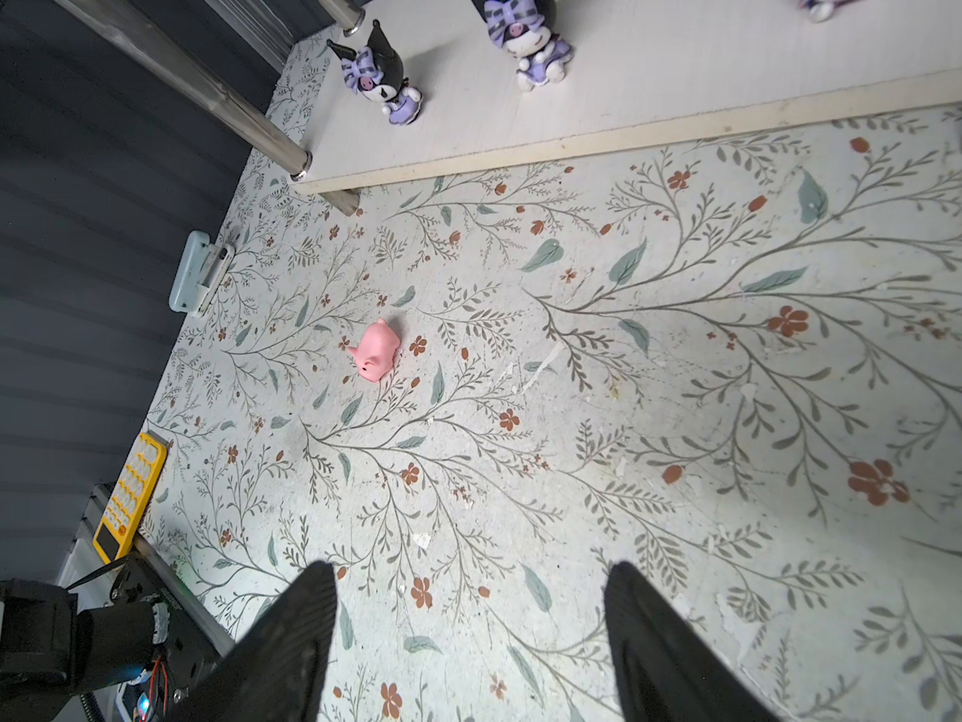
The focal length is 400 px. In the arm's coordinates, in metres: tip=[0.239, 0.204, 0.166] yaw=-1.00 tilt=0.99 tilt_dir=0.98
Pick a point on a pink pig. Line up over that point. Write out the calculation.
Pink pig: pixel (377, 349)
Going straight down, the gripper lands at: (618, 555)
Gap right in the image ≈ -0.164 m
Gap up in the image ≈ 0.141 m
Image right, in the arm's axes = (cos(yaw), sin(yaw)) = (cos(-1.00), sin(-1.00)) = (0.540, -0.841)
Image up, in the arm's axes = (-sin(yaw), cos(yaw)) = (0.841, 0.540)
Move = gap right · image right + gap up · image up = -0.164 · (0.540, -0.841) + 0.141 · (0.841, 0.540) = (0.030, 0.214) m
Goal = tip + move = (0.239, 0.204) + (0.030, 0.214) = (0.269, 0.418) m
Length of the move = √(0.030² + 0.214²) = 0.216 m
Lined up before moving (within 0.02 m)? 0.216 ≥ 0.02, so no
